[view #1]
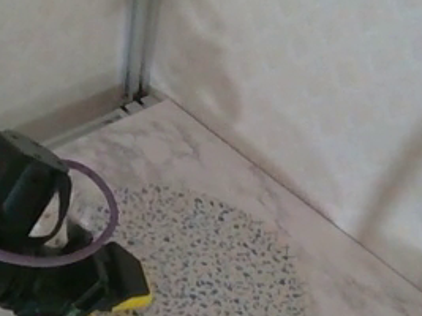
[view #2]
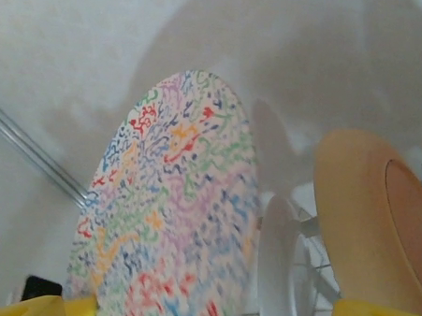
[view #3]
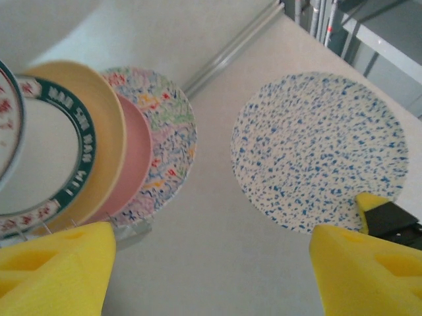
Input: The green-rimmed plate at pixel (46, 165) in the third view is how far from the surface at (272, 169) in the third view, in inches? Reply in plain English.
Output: Approximately 11.5 inches.
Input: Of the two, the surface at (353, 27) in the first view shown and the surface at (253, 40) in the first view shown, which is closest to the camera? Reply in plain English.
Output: The surface at (353, 27) in the first view shown, I think.
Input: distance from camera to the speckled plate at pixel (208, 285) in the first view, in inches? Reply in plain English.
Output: It's roughly 25.6 inches from the lens.
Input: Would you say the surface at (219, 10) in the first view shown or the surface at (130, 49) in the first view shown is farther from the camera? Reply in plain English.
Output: The surface at (130, 49) in the first view shown is further.
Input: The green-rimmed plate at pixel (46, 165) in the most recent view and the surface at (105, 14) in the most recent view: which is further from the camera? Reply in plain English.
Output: The surface at (105, 14) in the most recent view, I'd say.
